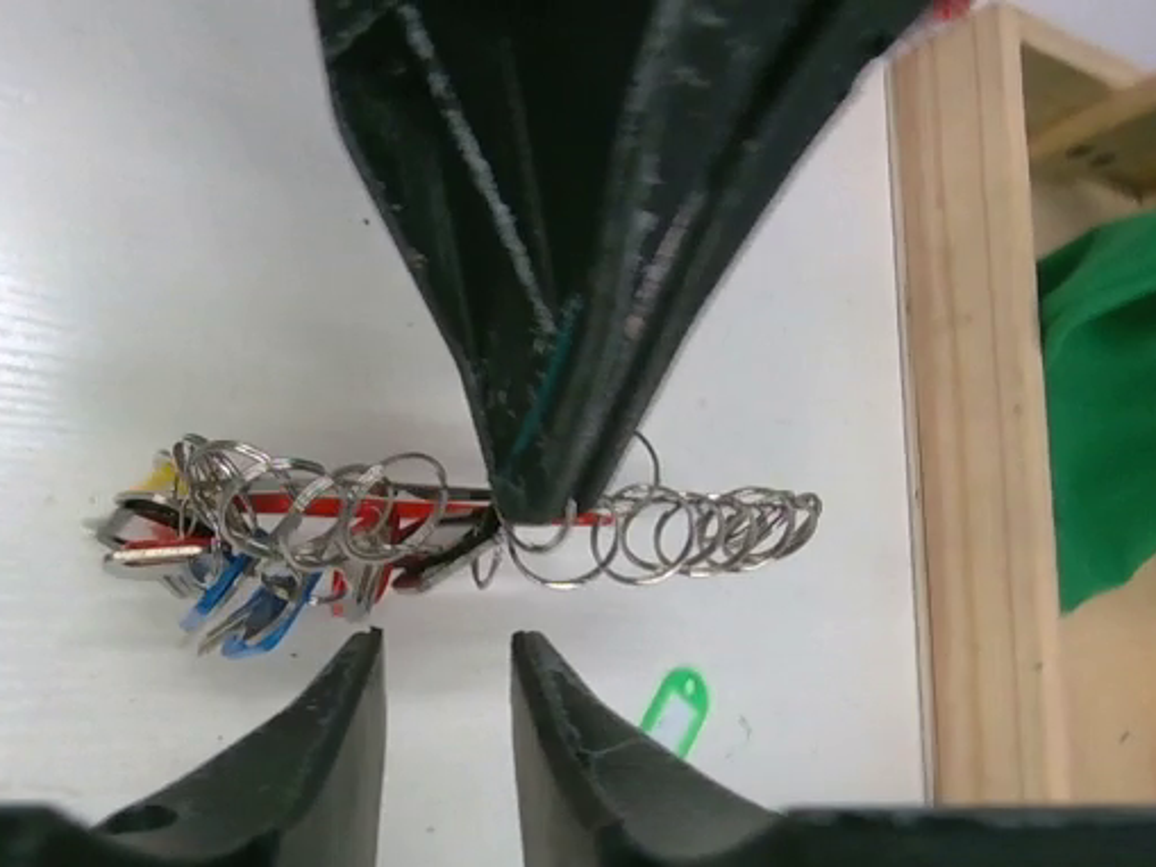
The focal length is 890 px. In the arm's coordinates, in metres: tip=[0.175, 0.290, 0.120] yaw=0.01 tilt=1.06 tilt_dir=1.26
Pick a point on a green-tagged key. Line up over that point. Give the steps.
Green-tagged key: pixel (675, 716)
Where the gripper would land: (254, 639)
Error right in the image ≈ 0.154 m
Error up in the image ≈ -0.029 m
Image right, in the arm's axes = (cos(yaw), sin(yaw)) = (cos(0.01), sin(0.01)) = (1.000, 0.010)
Image up, in the arm's axes = (-sin(yaw), cos(yaw)) = (-0.010, 1.000)
Move = error right × image right + error up × image up = 0.154 × (1.000, 0.010) + (-0.029) × (-0.010, 1.000) = (0.154, -0.027) m
Target = tip + move = (0.175, 0.290) + (0.154, -0.027) = (0.329, 0.263) m
Length of the move = √(0.154² + (-0.027)²) = 0.156 m
Already lined up (within 0.02 m)? 0.156 ≥ 0.02, so no
